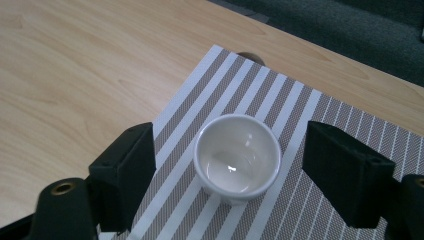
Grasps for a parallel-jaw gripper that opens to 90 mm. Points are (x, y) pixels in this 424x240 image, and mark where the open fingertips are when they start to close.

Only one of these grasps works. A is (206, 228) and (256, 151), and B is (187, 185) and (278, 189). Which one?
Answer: B

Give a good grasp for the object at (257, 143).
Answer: [[189, 148], [277, 188]]

